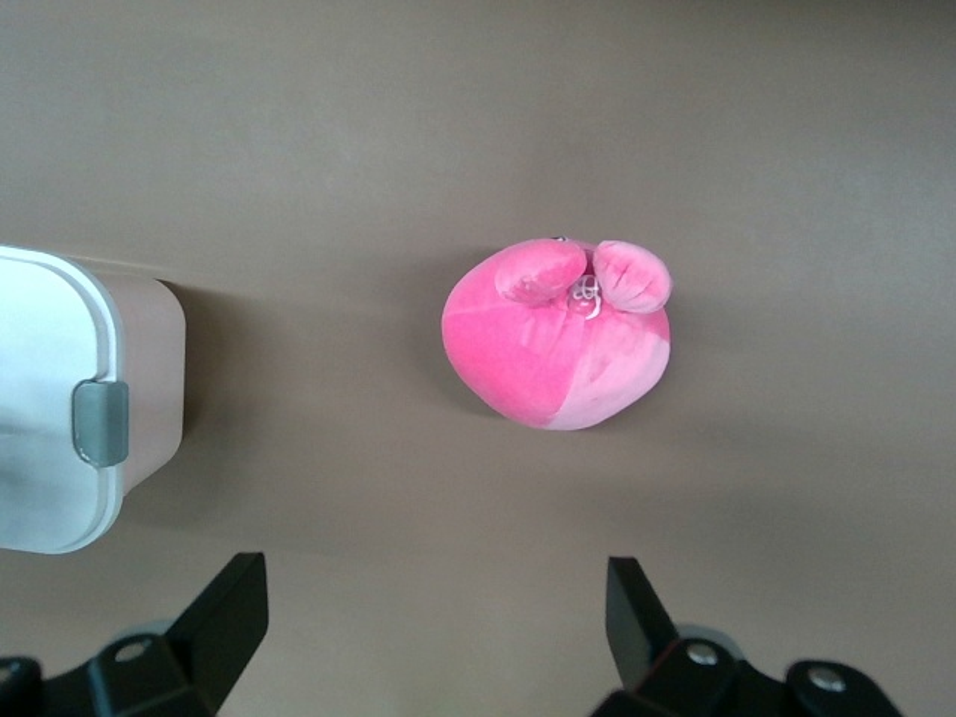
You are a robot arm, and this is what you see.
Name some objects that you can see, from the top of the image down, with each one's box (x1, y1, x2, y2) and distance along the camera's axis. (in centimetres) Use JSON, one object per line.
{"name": "pink plush toy", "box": [442, 238, 672, 430], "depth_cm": 39.9}
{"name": "plastic container", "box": [0, 245, 185, 553], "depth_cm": 41.9}

